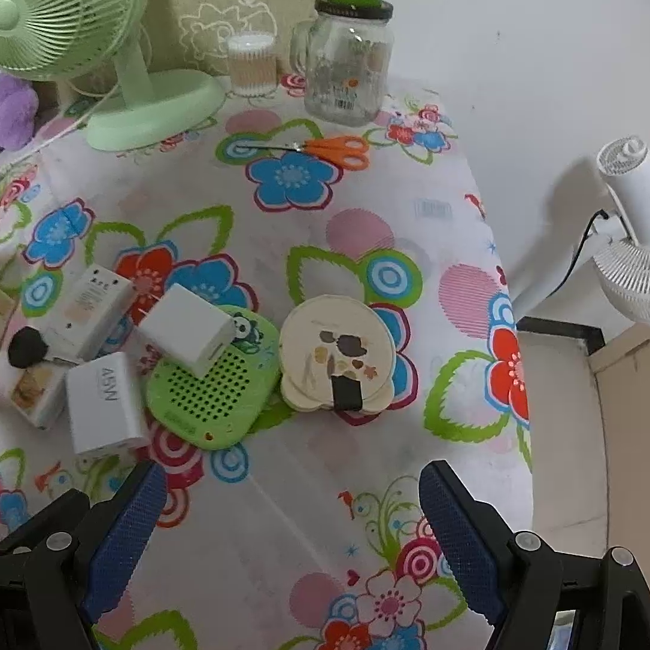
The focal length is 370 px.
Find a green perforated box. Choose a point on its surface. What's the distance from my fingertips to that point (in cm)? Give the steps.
Where the fingertips would meet: pixel (295, 468), depth: about 12.9 cm
Green perforated box: pixel (215, 391), depth: about 22.0 cm
Ahead = object depth - fingertip depth = 22.0 - 12.9 = 9.1 cm
Right of the fingertips: about -4.8 cm
Down from the fingertips: about -2.1 cm
Distance = sqrt(ahead^2 + right^2 + down^2) = sqrt(9.1^2 + (-4.8)^2 + (-2.1)^2) = 10.5 cm
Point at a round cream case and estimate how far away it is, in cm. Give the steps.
Position in the image: (337, 355)
Opposite edges: (280, 351), (396, 356)
Apparent span = sqrt((396 - 280)^2 + (356 - 351)^2) = 116 px
Physical span: about 7.3 cm
Distance from the camera = focal length * physical span / apparent span = 370 * 7.3 / 116 = 23.3 cm
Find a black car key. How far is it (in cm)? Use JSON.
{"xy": [26, 346], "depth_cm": 21.0}
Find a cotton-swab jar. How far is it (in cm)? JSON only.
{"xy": [254, 65], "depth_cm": 31.3}
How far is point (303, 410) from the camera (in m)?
0.21
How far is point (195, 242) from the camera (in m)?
0.27
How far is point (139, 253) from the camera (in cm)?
26.7
